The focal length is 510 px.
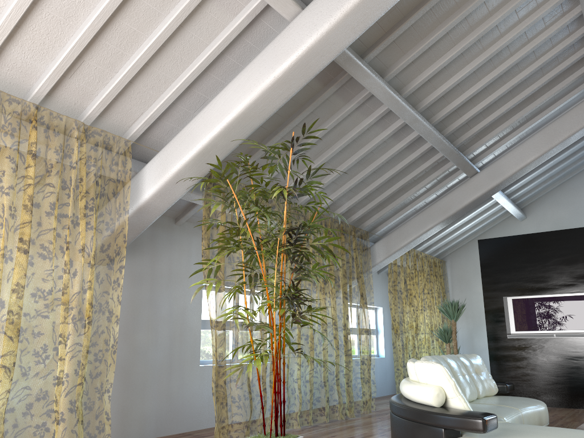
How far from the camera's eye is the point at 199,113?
4.07 m

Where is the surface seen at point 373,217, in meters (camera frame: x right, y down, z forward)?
(1.24, -0.02, 7.63)

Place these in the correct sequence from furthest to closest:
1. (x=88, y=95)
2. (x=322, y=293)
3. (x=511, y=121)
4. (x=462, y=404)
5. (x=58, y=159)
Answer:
(x=322, y=293)
(x=58, y=159)
(x=511, y=121)
(x=88, y=95)
(x=462, y=404)

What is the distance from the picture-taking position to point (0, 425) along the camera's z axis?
12162 mm

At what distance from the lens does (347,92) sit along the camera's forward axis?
503 centimetres

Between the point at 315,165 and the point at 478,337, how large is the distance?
19.5ft

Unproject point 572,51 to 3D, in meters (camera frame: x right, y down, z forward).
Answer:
(3.31, -1.97, 5.96)

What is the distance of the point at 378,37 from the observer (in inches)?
179

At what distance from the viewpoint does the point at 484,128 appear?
6.55 metres

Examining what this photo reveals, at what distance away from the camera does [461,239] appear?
33.2 feet

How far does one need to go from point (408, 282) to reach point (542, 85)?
12.0 m

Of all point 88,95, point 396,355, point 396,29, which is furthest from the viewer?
point 396,355

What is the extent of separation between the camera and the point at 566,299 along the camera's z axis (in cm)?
752

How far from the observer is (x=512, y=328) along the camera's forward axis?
7.86 m

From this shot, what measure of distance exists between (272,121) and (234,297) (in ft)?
6.07

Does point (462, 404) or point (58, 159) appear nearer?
point (462, 404)

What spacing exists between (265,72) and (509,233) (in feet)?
25.1

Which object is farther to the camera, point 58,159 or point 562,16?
point 58,159

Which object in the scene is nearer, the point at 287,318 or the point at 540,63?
the point at 287,318

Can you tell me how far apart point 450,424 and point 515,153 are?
4.99 meters

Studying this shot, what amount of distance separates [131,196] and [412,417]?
2.86 meters

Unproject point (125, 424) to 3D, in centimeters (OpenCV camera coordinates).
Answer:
(-159, 195, 482)

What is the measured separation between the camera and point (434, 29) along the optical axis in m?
4.75
